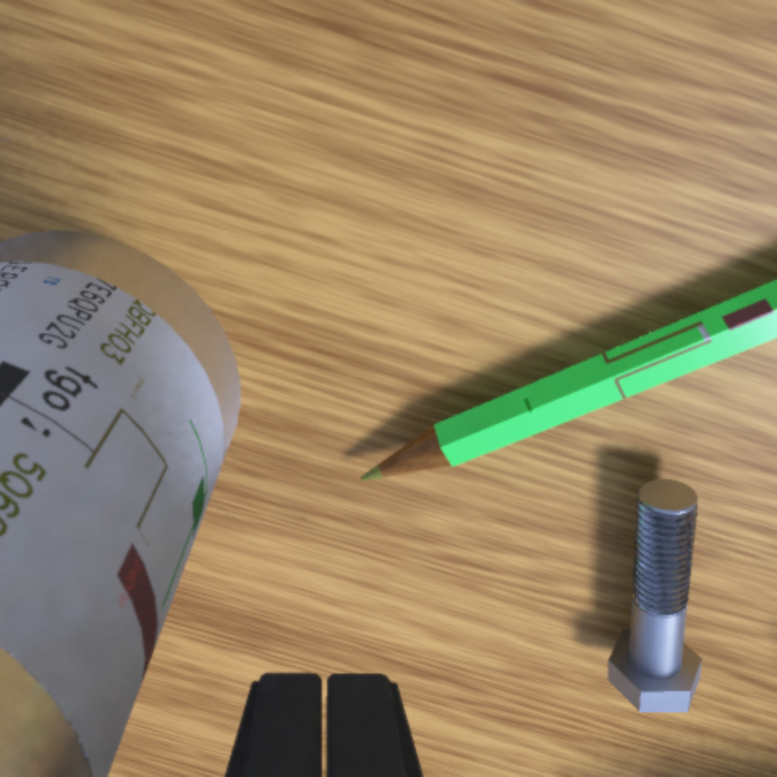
You point straight at the pencil near (622, 371) after moving 48 millimetres to the right and 55 millimetres up.
In the wrist camera frame, the gripper points at the bottle near (2, 512) by going up.
Measured from the fingertips, the spot at (505, 439) is 58 millimetres away.
In the end effector frame, the vertical misalignment between the approach axis and the bolt near (659, 604) is 11 millimetres up.
